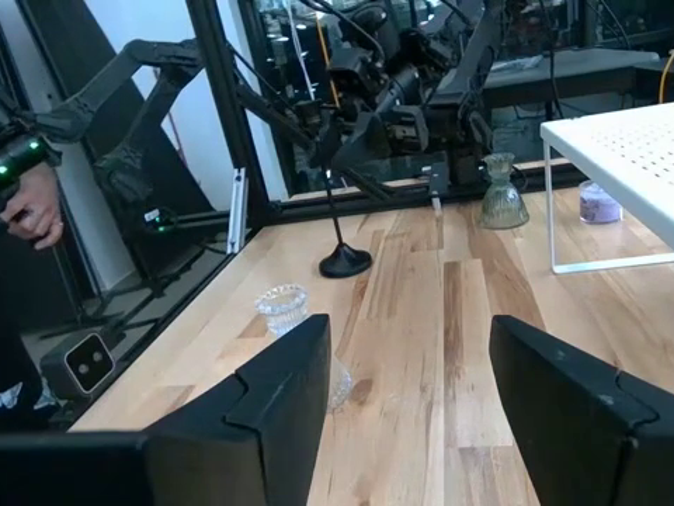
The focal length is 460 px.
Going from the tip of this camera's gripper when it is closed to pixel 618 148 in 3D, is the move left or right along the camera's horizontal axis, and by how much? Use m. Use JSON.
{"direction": "right", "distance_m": 0.168}

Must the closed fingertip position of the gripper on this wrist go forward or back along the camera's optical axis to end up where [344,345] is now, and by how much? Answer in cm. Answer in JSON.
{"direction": "forward", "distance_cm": 32.1}

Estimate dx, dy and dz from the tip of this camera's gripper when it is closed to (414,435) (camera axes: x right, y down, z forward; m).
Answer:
(0.035, 0.107, 0.204)

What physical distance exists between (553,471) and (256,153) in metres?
0.783

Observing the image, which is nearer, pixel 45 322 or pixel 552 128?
pixel 552 128

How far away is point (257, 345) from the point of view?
1.519 feet

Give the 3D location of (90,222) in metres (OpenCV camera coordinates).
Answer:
(-1.523, -0.187, 2.967)

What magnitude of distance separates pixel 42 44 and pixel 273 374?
10.206 ft

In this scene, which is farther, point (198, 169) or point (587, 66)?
point (198, 169)

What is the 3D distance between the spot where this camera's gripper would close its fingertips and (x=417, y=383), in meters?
0.269

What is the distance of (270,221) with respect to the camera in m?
0.836

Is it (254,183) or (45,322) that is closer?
(254,183)

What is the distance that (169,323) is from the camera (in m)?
0.561

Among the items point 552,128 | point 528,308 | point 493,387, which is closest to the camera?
point 493,387

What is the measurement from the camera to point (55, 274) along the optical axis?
2925 millimetres

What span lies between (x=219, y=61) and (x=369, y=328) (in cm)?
52.0

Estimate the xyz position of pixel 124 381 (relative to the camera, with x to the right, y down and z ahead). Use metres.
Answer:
(-0.204, 0.124, 0.456)

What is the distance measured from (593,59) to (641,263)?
2.712ft

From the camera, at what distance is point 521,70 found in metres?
1.058

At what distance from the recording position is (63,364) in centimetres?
41.8

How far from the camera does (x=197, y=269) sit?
0.716 metres

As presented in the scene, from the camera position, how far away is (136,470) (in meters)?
0.037

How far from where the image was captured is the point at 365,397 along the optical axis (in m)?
0.357

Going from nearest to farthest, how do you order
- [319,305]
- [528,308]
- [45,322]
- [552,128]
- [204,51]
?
[552,128] < [528,308] < [319,305] < [204,51] < [45,322]

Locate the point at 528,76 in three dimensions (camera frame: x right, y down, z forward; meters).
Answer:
(0.431, -0.396, 0.992)

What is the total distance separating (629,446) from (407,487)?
0.819ft

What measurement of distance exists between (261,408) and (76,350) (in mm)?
433
